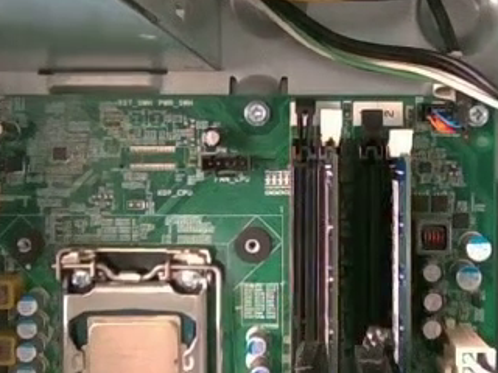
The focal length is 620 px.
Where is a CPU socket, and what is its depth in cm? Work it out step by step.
Location: (136, 353)
Endpoints: (63, 349), (218, 349)
Apparent size = 218 − 63 = 155 px
Actual size ≈ 4.9 cm
Depth = focal length × actual size / apparent size = 620 × 4.9 / 155 = 19.6 cm
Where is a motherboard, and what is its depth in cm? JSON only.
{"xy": [52, 272], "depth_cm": 20.0}
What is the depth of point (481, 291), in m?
0.197
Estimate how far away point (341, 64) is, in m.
0.209
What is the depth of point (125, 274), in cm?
19.8
